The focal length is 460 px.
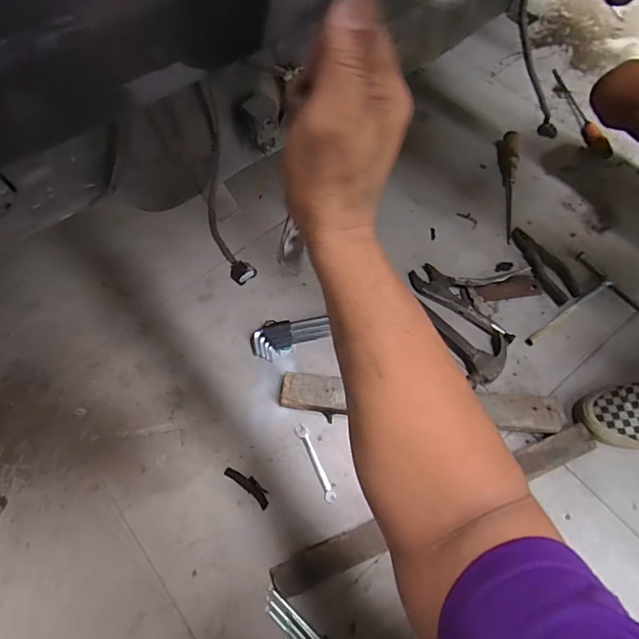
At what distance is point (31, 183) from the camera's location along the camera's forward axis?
1.273 ft

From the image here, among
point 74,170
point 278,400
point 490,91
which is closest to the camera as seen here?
point 74,170

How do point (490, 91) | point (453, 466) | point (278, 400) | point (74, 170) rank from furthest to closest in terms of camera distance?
point (490, 91) > point (278, 400) > point (74, 170) > point (453, 466)

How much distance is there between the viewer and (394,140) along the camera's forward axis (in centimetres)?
25.4

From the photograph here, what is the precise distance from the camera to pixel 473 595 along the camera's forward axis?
234 mm

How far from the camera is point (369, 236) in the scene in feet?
0.900

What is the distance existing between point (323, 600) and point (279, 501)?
0.504 feet

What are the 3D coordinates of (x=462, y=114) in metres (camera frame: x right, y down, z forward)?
(0.327, -0.468, 1.045)

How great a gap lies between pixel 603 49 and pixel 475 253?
0.669 meters

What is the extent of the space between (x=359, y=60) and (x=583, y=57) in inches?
46.42

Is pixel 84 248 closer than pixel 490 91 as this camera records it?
Yes

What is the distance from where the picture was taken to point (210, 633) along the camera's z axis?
2.182ft

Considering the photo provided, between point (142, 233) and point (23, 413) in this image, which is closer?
point (23, 413)

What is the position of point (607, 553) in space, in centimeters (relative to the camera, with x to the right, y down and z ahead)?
(42.2, 34.3, 67.1)

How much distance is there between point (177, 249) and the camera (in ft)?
3.077

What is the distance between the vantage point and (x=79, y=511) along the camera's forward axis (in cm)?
74.2

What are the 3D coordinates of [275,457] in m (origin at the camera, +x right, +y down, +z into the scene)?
(-0.074, 0.231, 0.767)

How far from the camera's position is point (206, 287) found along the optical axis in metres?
0.912

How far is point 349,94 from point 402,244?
719mm

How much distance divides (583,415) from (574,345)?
0.421ft

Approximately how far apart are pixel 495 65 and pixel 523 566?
118.5 centimetres

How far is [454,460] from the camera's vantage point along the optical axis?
267 millimetres

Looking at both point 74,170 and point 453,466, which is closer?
point 453,466
